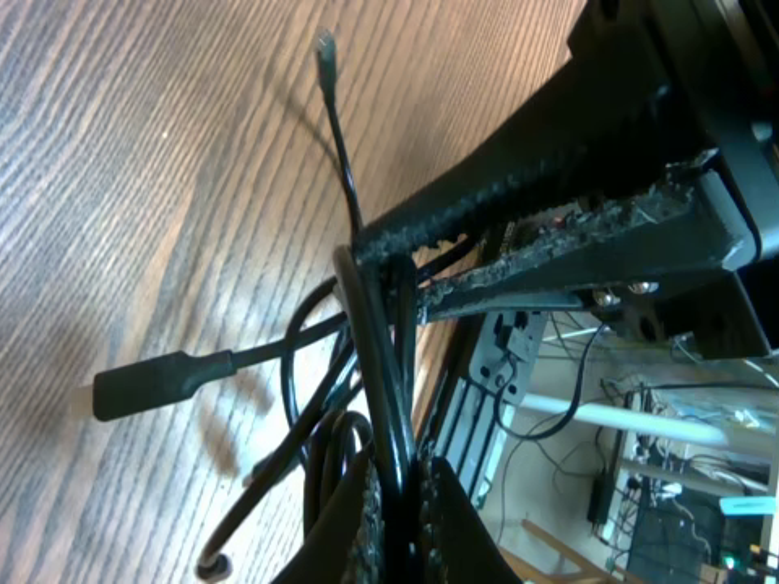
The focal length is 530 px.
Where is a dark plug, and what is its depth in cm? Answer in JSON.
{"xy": [151, 383], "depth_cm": 23.4}
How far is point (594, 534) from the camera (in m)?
2.14
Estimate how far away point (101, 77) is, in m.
0.23
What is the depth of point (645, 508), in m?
2.39
